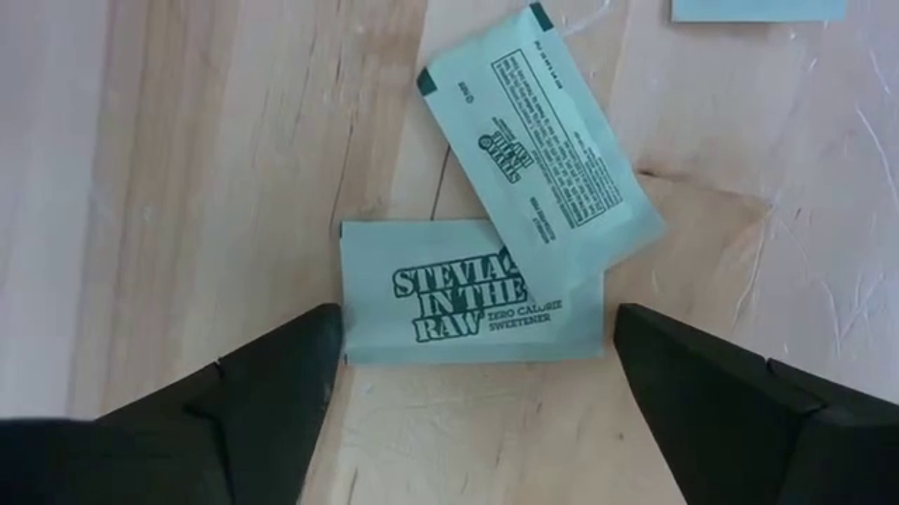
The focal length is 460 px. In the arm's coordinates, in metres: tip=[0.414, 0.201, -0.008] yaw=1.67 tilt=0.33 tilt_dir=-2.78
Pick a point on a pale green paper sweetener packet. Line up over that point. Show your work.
Pale green paper sweetener packet: at (441, 307)
Where the gripper would land: (489, 328)
Error right in the picture: about -0.012 m
Error up in the picture: about 0.005 m
Picture right, in the arm's axes = (cos(yaw), sin(yaw)) = (cos(1.67), sin(1.67)) = (-0.099, 0.995)
Picture up, in the arm's axes = (-sin(yaw), cos(yaw)) = (-0.995, -0.099)
Move = error right * picture right + error up * picture up = -0.012 * (-0.099, 0.995) + 0.005 * (-0.995, -0.099) = (-0.004, -0.012) m
Target = tip + move = (0.414, 0.201) + (-0.004, -0.012) = (0.410, 0.189) m
Distance to move = sqrt((-0.004)^2 + (-0.012)^2) = 0.013 m
Lined up before the move (within 0.02 m)? 0.013 < 0.02, so yes
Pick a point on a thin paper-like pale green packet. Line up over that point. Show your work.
Thin paper-like pale green packet: at (503, 89)
Where the gripper would land: (489, 328)
Error right in the picture: about 0.003 m
Error up in the picture: about 0.058 m
Picture right, in the arm's axes = (cos(yaw), sin(yaw)) = (cos(1.67), sin(1.67)) = (-0.099, 0.995)
Picture up, in the arm's axes = (-sin(yaw), cos(yaw)) = (-0.995, -0.099)
Move = error right * picture right + error up * picture up = 0.003 * (-0.099, 0.995) + 0.058 * (-0.995, -0.099) = (-0.058, -0.003) m
Target = tip + move = (0.414, 0.201) + (-0.058, -0.003) = (0.356, 0.198) m
Distance to move = sqrt((-0.058)^2 + (-0.003)^2) = 0.058 m
Lined up before the move (within 0.02 m)? 0.058 >= 0.02, so no
